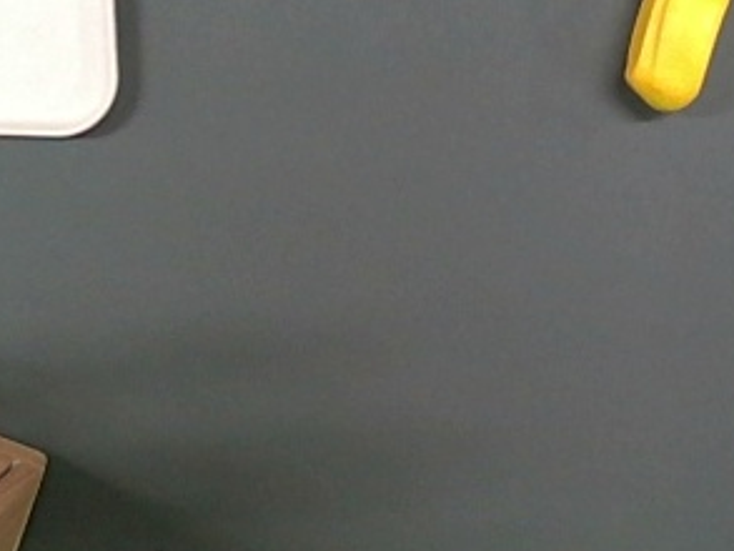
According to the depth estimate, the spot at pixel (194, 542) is 61.0 cm from the camera.
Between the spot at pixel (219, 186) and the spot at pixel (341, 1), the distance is 12.3 cm.
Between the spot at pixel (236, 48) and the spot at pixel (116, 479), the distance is 26.6 cm.
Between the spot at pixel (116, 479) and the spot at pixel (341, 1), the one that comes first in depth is the spot at pixel (341, 1).
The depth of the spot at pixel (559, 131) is 52.7 cm.
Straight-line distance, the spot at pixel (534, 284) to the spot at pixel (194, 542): 26.0 cm.
